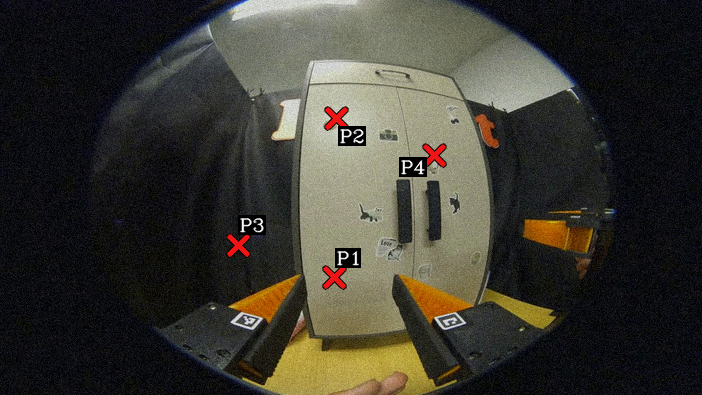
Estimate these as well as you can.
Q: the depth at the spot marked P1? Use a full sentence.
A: From where the picture was taken, the spot marked P1 is about 34.7 centimetres away.
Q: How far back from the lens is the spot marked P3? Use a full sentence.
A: The z-distance from the camera to the spot marked P3 is 70.7 centimetres.
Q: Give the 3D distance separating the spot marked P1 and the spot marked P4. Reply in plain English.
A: Straight-line distance, the spot marked P1 to the spot marked P4: 39.8 centimetres.
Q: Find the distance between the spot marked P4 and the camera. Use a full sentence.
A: The camera sees the spot marked P4 at a depth of 38.7 centimetres.
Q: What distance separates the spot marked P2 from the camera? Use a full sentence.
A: The distance from the camera to the spot marked P2 is 37.8 centimetres.
